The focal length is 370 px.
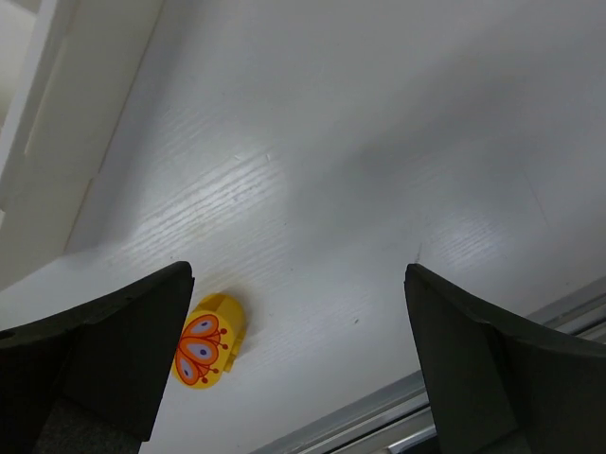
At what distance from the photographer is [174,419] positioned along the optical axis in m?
0.307

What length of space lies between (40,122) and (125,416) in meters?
0.159

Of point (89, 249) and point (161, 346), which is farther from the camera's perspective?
point (89, 249)

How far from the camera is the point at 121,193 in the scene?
0.884 ft

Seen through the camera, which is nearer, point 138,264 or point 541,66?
point 541,66

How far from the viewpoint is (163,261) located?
27.8 centimetres

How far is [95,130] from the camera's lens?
0.235m

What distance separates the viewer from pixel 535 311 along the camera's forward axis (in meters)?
0.268

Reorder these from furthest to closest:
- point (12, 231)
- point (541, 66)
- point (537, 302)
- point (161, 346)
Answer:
1. point (537, 302)
2. point (541, 66)
3. point (12, 231)
4. point (161, 346)

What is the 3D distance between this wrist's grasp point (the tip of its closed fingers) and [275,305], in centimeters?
13.9

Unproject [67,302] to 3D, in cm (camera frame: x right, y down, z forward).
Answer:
(-19.3, 6.2, 29.1)

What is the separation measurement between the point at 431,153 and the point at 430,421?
20.5cm

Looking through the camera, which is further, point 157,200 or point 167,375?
point 157,200

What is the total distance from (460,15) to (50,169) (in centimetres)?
26.5

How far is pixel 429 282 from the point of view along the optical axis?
120 millimetres

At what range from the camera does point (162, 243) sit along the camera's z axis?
0.904ft

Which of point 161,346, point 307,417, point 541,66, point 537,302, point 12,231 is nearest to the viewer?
point 161,346

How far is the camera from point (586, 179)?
246 millimetres

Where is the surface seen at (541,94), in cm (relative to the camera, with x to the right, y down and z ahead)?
(14.8, -8.4, 23.7)

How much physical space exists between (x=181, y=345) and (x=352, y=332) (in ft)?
0.406

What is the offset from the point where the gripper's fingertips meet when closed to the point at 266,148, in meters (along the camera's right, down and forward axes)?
(-0.025, -0.072, 0.107)

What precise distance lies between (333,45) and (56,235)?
0.758ft

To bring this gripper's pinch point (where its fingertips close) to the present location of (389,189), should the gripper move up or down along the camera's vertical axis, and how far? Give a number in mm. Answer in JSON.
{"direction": "up", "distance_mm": 43}

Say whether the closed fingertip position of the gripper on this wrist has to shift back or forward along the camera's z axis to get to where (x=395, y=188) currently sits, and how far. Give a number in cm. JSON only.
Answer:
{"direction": "forward", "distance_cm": 10.7}

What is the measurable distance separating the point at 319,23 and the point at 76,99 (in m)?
0.152

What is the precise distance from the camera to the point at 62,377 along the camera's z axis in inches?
2.91

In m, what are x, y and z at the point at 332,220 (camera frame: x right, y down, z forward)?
(0.015, -0.002, 0.263)
